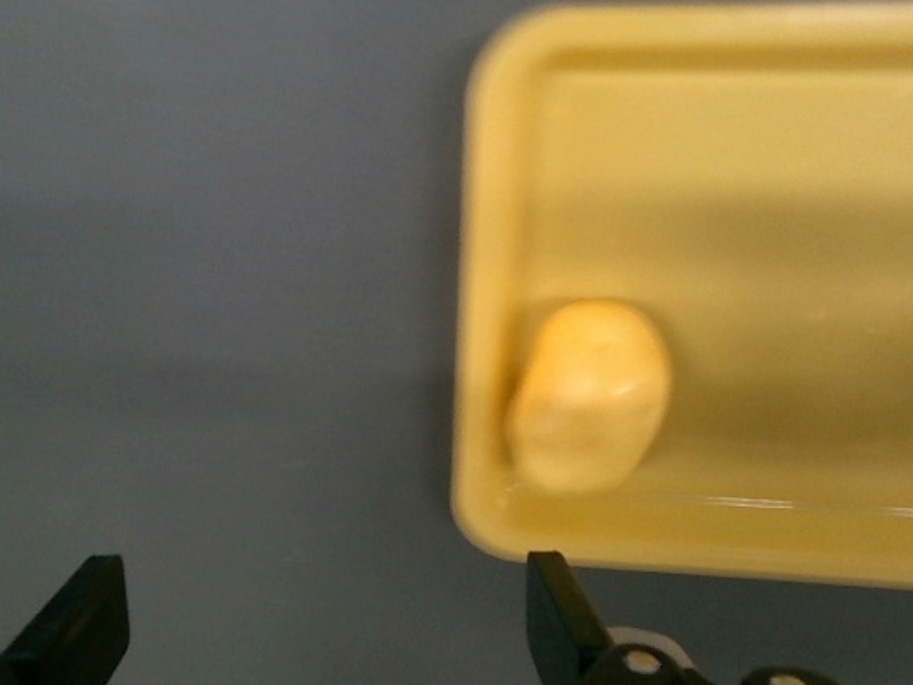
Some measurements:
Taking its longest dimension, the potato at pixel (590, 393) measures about 3.8 inches.
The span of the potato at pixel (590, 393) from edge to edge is 2.5 inches.
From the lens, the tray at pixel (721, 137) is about 11.8 inches away.
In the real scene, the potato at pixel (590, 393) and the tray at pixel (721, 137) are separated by 5.0 inches, point to point.
